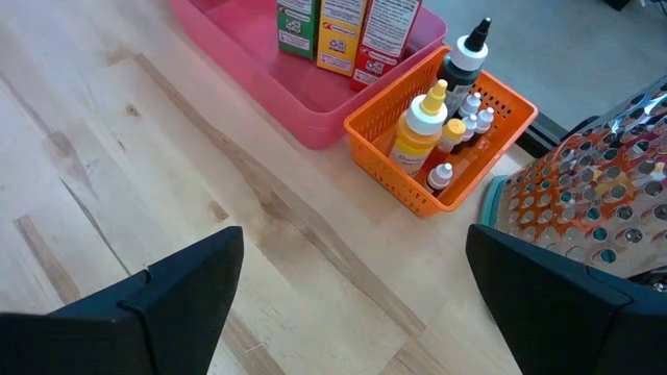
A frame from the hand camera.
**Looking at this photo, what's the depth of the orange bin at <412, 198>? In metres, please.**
0.288m

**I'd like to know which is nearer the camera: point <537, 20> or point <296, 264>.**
point <296, 264>

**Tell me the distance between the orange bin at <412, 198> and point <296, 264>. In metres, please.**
0.111m

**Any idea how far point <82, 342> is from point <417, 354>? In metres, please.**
0.256m

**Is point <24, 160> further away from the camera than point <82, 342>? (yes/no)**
yes

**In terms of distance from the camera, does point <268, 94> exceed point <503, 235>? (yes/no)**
yes

